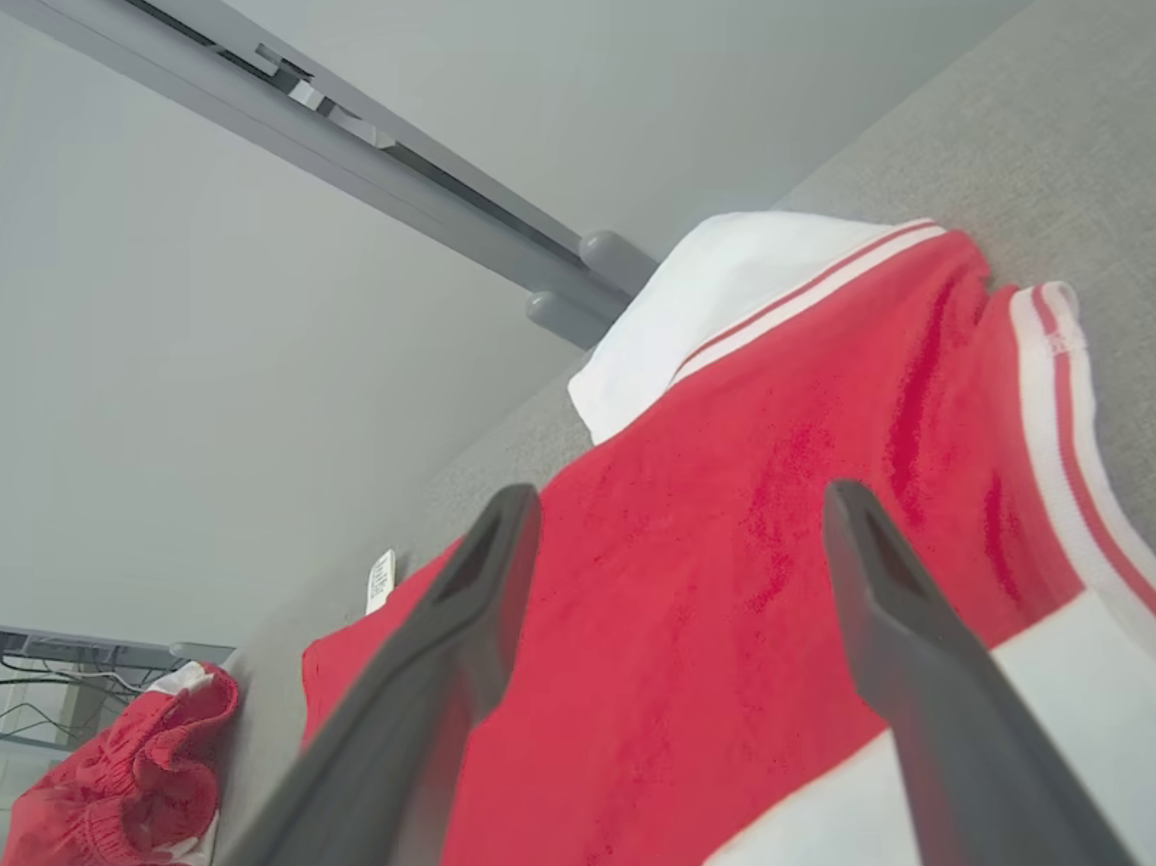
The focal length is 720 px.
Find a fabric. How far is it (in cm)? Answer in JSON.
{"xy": [683, 730], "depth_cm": 20.5}
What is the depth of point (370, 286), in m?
0.613
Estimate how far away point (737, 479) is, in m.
0.226
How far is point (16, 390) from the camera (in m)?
0.630
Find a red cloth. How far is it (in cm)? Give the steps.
Pixel: (122, 802)
Edge pixels: (54, 769), (217, 803)
Span in the image = sqrt((217 - 54)**2 + (803 - 769)**2) = 167 px
True span ~ 9.3 cm
Distance = focal length * true span / span in the image = 720 * 9.3 / 167 = 40.1 cm
